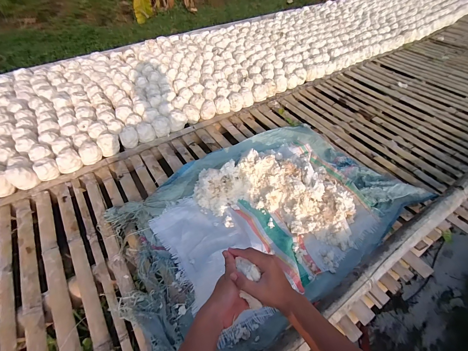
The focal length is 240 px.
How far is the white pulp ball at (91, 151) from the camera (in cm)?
101.6
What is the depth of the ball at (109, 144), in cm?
104.6
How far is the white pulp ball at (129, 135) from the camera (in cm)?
108.9
